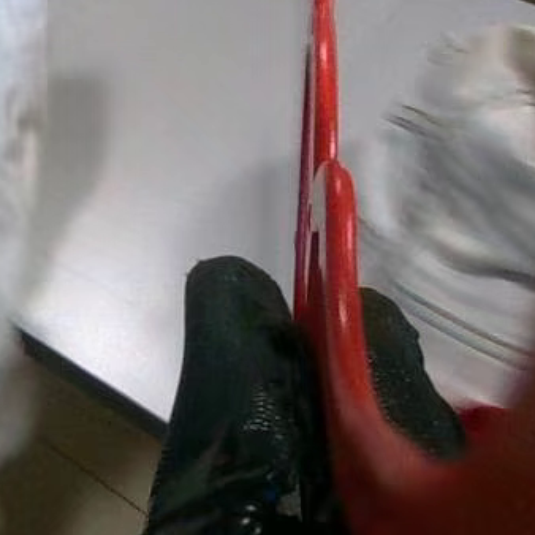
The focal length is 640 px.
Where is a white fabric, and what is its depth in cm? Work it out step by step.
Location: (477, 176)
Endpoints: (429, 334), (519, 28)
Apparent size = √((519 − 429)² + (334 − 28)²) = 319 px
Real size ≈ 12.7 cm
Distance = focal length × real size / apparent size = 640 × 12.7 / 319 = 25.5 cm
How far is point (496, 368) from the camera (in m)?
0.25
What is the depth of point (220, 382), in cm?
6.7
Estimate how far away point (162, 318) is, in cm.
29.6
